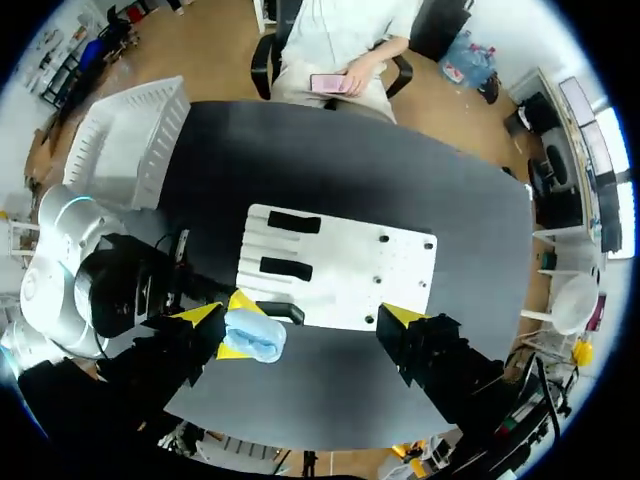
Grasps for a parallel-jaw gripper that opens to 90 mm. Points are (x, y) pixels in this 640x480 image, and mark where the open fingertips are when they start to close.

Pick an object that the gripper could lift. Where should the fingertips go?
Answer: [[284, 282], [289, 251]]

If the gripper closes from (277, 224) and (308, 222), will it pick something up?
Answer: No

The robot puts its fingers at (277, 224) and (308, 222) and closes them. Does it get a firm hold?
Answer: No

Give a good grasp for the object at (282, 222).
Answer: [[291, 239], [297, 208]]

